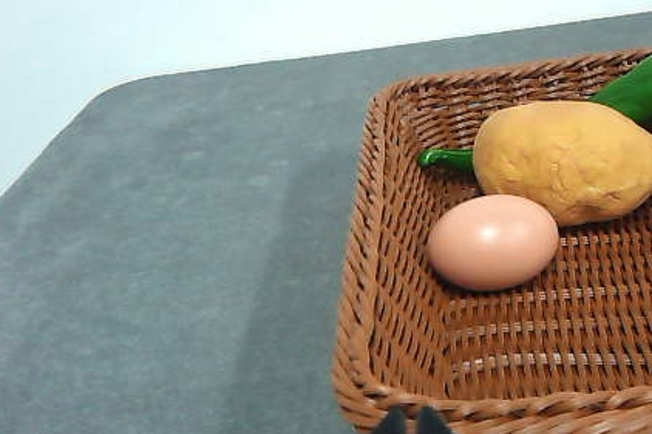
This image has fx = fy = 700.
### Find the true width of the pink egg at pixel (490,243). A rough figure will do. Tell me briefly.
Something like 0.06 m.

### Could you estimate how far the pink egg at pixel (490,243) is from the camera? A rough figure will do. Tell me briefly.
0.31 m or so.

